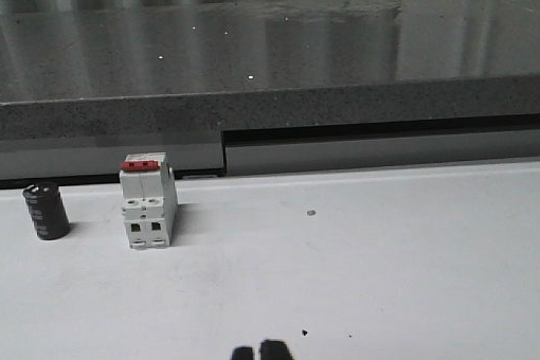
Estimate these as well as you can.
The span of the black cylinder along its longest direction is 5.2 centimeters.
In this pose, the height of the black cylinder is 4.5 centimeters.
